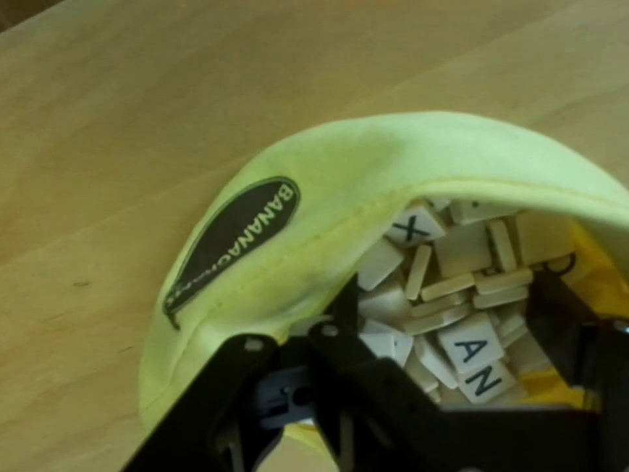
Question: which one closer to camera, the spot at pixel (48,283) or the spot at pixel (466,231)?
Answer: the spot at pixel (466,231)

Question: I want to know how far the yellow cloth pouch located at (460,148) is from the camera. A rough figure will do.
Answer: 123 mm

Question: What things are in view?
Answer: Yellow pouch, letter tiles, black gripper, wooden surface

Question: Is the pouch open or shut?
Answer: The pouch is open, with tiles showing inside.

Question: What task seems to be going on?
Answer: Reaching into a pouch of letter tiles

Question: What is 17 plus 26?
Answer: 17 plus 26 is 43.

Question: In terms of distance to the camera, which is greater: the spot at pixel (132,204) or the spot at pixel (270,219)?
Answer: the spot at pixel (132,204)

